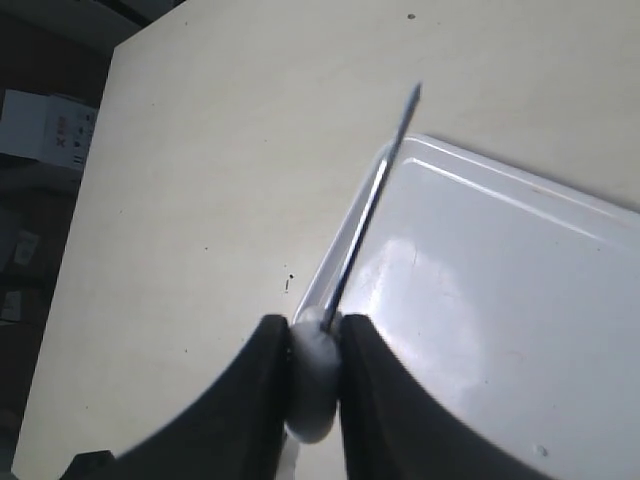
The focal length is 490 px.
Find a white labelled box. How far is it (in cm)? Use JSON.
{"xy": [45, 131], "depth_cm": 137.4}
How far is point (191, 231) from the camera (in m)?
0.552
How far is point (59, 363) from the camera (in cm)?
71.2
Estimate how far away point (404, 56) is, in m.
0.395
